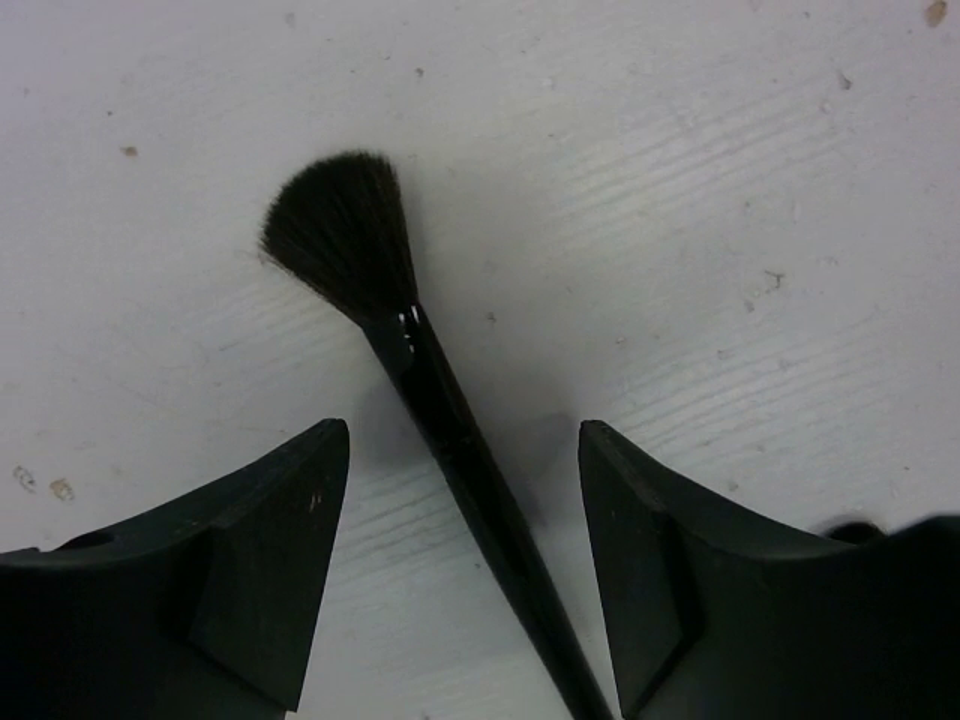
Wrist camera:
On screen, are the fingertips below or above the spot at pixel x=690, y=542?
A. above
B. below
A
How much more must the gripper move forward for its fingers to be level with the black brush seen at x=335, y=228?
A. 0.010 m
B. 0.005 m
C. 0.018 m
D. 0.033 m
D
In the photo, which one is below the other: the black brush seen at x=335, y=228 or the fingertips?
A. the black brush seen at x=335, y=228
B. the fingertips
B
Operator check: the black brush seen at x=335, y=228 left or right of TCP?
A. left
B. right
A
